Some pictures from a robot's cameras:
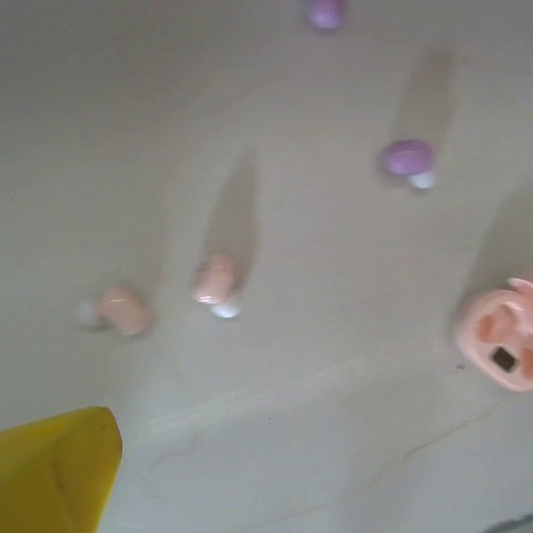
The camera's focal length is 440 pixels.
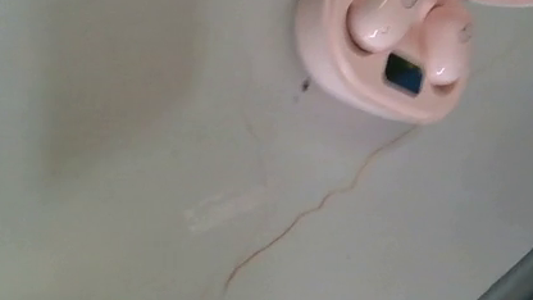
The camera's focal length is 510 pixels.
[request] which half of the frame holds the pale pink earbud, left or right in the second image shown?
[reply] Right
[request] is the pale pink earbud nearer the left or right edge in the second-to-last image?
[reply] Left
